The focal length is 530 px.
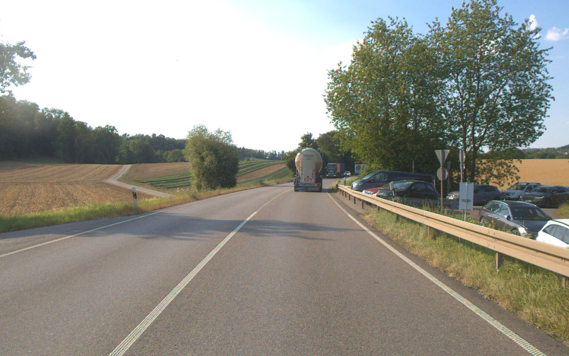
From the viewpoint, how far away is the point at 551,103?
41721mm

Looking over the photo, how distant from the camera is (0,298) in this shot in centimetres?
656

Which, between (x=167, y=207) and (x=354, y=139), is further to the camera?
(x=354, y=139)

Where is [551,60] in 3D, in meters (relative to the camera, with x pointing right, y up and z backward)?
(20.92, 8.74, -41.44)

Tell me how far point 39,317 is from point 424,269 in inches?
231

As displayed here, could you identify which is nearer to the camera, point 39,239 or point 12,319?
point 12,319

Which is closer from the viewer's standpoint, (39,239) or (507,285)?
(507,285)

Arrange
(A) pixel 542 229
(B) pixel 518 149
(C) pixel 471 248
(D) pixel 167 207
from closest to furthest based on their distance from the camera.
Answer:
(C) pixel 471 248 → (A) pixel 542 229 → (D) pixel 167 207 → (B) pixel 518 149

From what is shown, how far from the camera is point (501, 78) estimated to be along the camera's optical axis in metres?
38.3

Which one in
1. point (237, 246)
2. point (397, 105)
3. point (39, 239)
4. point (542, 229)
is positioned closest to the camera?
point (237, 246)

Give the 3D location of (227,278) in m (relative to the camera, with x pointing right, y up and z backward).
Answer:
(-0.84, -1.40, -7.87)

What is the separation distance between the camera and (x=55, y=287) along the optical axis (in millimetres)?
7217

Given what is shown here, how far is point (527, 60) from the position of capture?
132 feet

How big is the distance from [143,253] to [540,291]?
6934mm

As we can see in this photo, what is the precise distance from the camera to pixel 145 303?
6.27 meters

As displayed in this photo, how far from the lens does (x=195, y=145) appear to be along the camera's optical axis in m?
71.1

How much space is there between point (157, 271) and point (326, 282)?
2659 mm

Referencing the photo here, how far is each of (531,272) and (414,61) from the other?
34.5m

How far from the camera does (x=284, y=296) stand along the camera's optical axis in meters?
6.72

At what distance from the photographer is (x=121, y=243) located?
11.7m

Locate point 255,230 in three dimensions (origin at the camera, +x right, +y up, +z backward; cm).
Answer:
(-79, -136, -1455)

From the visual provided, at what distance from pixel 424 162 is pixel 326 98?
9703 mm

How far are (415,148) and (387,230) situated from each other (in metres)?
26.8
